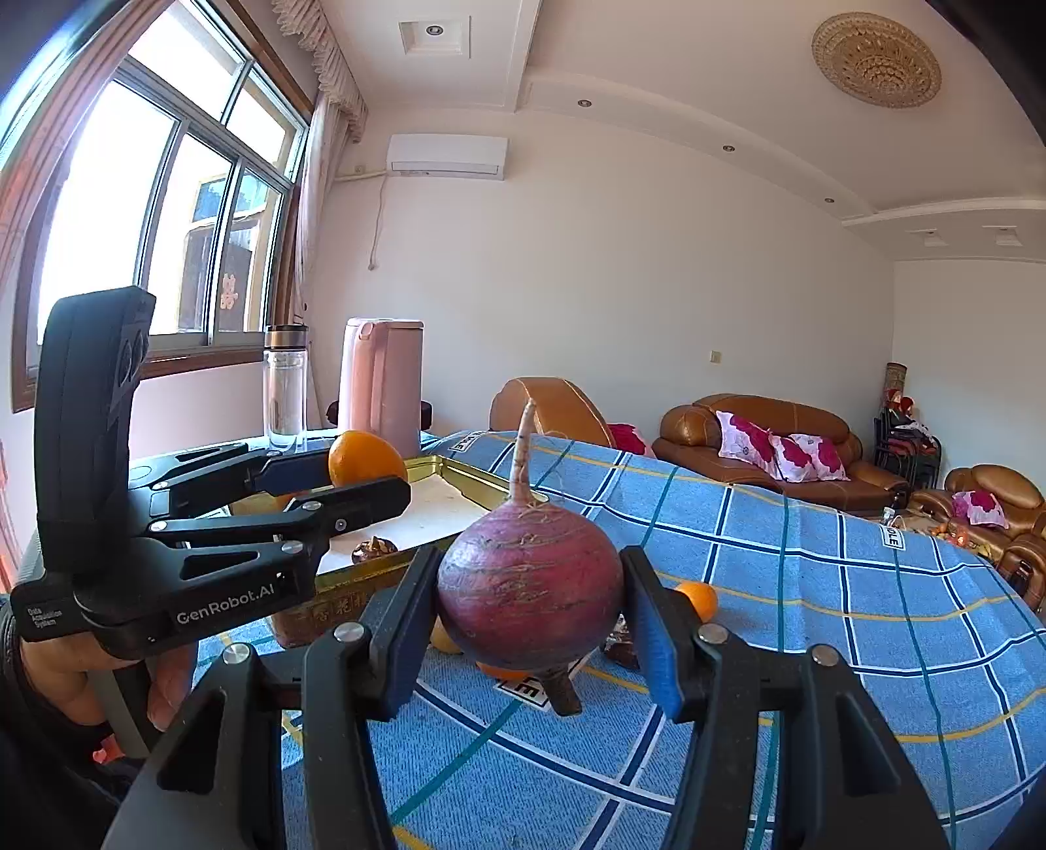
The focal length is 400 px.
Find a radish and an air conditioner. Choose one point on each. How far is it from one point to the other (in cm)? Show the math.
Radish: pixel (531, 582), depth: about 8.8 cm
Air conditioner: pixel (430, 154), depth: about 204.9 cm
Difference in the image plane: about 206.4 cm
Depth difference = 204.9 - 8.8 = 196.1 cm
Straight-line distance = sqrt(difference in the image plane^2 + depth difference^2) = sqrt(206.4^2 + 196.1^2) = 284.7 cm
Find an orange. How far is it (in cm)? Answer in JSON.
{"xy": [357, 458], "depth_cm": 16.5}
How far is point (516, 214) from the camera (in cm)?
237.2
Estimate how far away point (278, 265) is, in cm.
184.3
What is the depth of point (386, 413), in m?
0.552
